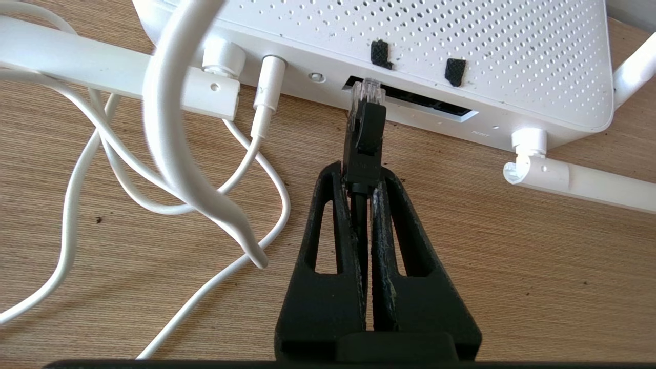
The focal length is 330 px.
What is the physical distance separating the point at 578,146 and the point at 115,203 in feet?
0.774

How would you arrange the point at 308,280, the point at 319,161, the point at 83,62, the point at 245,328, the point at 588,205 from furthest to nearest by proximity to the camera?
the point at 588,205 > the point at 319,161 > the point at 245,328 > the point at 83,62 > the point at 308,280

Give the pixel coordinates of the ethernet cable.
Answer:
(363,154)

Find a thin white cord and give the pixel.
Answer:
(259,128)

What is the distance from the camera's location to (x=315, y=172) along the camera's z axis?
0.474ft

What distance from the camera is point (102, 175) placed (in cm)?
12.1

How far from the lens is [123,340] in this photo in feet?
0.371

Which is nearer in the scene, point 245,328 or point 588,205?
point 245,328

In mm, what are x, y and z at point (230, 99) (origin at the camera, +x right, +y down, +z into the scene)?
(-34, -31, 115)

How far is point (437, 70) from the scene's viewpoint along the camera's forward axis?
0.420 feet

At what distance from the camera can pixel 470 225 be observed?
160 mm

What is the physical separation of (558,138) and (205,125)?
0.160 meters

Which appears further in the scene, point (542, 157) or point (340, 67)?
point (542, 157)

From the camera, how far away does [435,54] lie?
0.421 feet

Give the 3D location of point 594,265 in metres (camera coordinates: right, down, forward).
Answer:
(0.143, 0.041, 0.176)

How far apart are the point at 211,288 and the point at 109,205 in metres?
0.048

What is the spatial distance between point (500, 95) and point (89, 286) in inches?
6.71

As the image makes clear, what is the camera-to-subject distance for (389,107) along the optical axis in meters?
0.148

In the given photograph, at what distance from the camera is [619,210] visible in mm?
190
